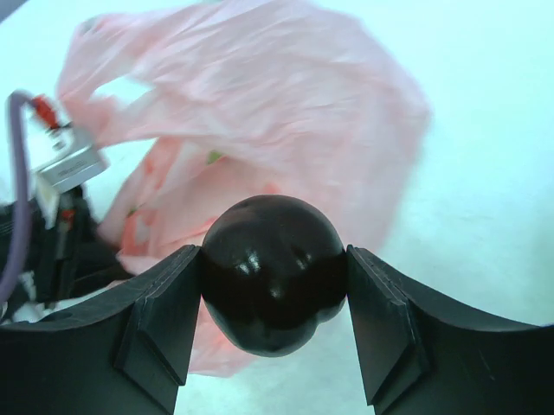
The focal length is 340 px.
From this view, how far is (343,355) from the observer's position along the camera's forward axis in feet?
0.162

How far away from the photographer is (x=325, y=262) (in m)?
0.126

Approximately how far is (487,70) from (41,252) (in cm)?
50.4

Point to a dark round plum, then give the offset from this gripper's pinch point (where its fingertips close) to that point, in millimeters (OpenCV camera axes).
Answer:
[273,272], offset (2, 4, -34)

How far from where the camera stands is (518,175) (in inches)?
14.65

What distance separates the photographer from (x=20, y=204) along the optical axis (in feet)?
0.813

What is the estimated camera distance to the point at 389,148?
15.44 inches

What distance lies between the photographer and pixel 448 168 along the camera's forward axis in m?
0.382

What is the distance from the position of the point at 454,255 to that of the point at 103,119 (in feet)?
1.181

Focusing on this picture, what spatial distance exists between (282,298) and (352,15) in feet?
1.391

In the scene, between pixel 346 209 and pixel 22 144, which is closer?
pixel 22 144

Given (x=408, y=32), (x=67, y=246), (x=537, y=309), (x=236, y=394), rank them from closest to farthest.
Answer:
(x=236, y=394), (x=67, y=246), (x=537, y=309), (x=408, y=32)

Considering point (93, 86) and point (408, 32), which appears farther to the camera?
point (408, 32)

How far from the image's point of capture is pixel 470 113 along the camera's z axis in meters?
0.394

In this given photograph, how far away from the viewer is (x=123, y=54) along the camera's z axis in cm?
25.0

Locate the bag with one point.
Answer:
(260, 112)

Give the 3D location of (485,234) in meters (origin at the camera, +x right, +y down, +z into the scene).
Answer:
(0.225, 0.030, 0.362)

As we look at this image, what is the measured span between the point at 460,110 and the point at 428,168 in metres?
0.083

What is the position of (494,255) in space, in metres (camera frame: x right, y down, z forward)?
(0.232, 0.052, 0.356)
